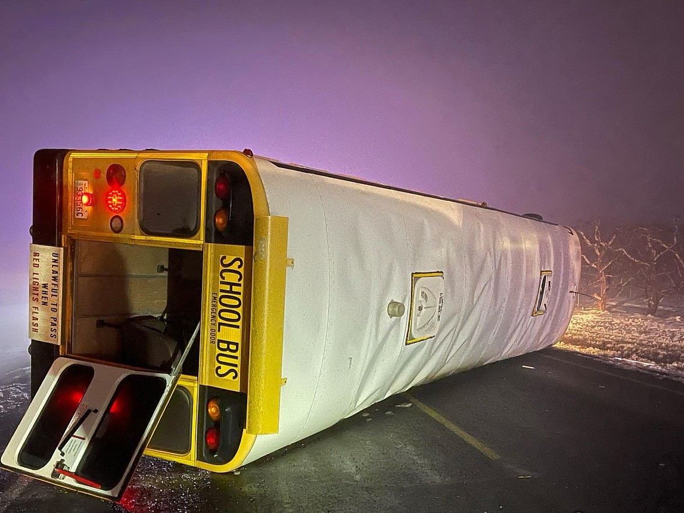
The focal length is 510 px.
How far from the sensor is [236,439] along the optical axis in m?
3.33

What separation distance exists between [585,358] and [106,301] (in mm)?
8314

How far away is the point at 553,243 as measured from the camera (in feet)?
27.6

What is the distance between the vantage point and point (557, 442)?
4935 mm

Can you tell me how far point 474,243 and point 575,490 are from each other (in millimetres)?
2825

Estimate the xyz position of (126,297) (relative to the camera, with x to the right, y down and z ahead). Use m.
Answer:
(-1.90, 0.36, 4.49)

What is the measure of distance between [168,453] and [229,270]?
137 cm

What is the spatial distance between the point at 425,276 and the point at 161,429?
269 centimetres

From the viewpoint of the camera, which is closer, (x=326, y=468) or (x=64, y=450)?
(x=64, y=450)

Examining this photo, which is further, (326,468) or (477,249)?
(477,249)

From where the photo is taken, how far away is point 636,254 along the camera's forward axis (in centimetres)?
1944

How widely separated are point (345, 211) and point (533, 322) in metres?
5.33

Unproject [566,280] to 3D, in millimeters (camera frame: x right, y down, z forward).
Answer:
(3992, 435, 9066)

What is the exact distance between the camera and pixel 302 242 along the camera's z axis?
137 inches

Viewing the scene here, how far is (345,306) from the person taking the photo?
3.92 meters

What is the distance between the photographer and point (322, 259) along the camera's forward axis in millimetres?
3686

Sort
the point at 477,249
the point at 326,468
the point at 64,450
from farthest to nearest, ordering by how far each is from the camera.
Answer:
the point at 477,249 → the point at 326,468 → the point at 64,450

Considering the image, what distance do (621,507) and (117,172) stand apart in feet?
14.3

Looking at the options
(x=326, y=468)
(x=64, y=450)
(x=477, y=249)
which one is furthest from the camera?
(x=477, y=249)

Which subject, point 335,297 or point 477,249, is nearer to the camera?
point 335,297

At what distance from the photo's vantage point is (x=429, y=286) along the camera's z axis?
502 cm

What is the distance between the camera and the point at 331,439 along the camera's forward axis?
4.59 metres

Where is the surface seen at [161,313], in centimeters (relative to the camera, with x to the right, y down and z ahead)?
(-176, 55, 497)
